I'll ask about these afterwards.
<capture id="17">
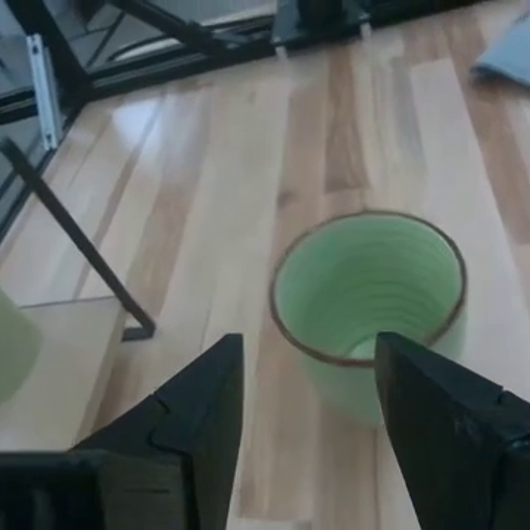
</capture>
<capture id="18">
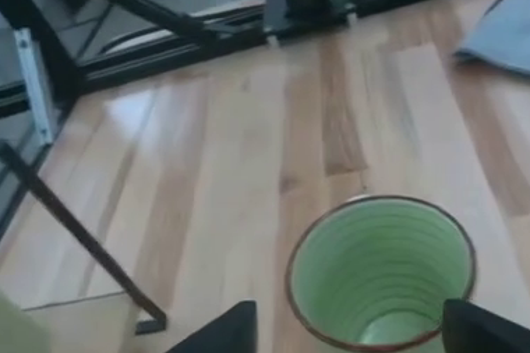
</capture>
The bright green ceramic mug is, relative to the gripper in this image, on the right.
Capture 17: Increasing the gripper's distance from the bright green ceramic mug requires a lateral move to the left.
